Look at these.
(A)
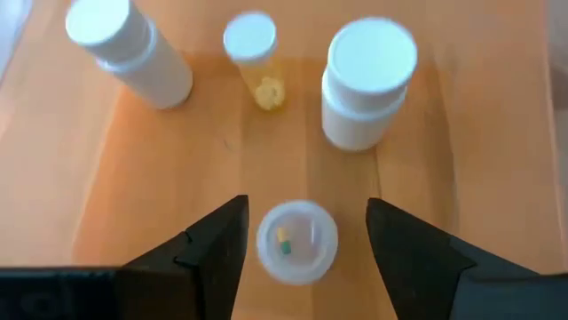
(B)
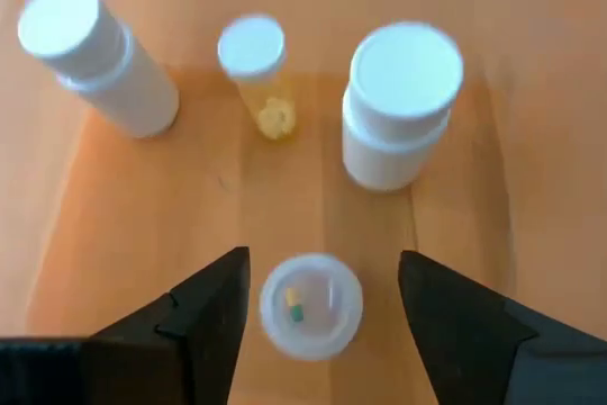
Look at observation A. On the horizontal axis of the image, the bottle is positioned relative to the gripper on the left.
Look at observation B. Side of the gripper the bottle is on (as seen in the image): left
